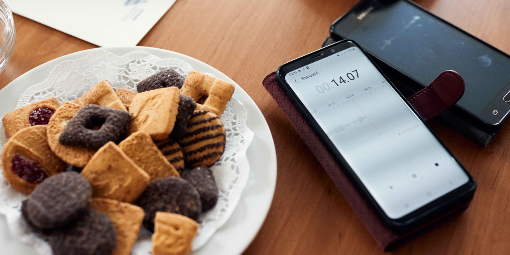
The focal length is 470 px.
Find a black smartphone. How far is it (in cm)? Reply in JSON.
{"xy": [376, 136], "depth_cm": 30.1}
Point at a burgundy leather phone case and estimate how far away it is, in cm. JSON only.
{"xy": [346, 187], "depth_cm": 28.6}
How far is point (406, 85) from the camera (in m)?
0.346
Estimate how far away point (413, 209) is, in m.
0.272
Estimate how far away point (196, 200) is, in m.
0.256
